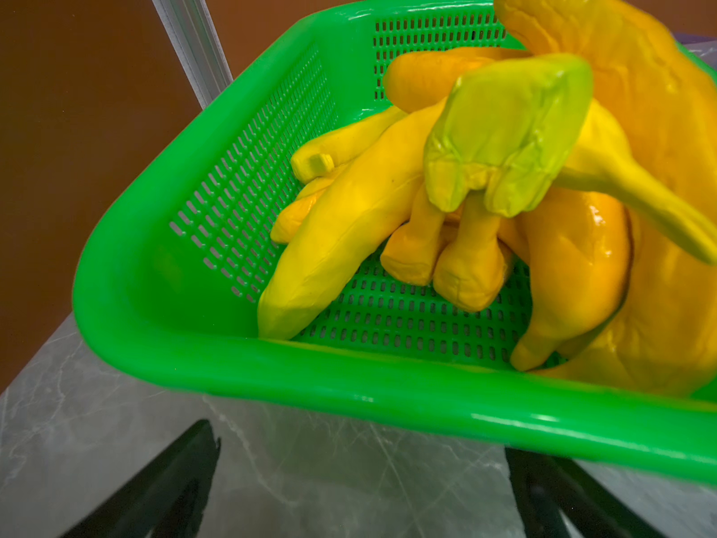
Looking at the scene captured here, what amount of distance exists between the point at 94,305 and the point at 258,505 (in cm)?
11.0

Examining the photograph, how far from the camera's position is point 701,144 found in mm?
83

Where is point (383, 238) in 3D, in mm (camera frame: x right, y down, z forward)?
(12, -14, 146)

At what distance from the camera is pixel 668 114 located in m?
0.09

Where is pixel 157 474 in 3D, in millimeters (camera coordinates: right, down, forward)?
(-48, 46, 73)

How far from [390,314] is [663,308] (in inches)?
4.77

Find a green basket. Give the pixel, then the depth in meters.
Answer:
(406, 396), 0.069 meters

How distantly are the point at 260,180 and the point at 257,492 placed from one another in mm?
165

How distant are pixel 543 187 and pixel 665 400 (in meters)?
0.05

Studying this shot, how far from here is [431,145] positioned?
86 mm

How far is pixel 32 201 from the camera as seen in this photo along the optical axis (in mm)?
241

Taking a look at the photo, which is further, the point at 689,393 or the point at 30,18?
the point at 30,18

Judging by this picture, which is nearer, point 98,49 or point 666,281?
point 666,281

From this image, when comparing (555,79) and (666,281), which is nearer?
(555,79)

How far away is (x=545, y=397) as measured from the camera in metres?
0.07

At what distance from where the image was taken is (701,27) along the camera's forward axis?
30.8 centimetres

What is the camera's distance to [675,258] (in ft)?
0.29

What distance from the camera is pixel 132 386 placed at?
189 millimetres
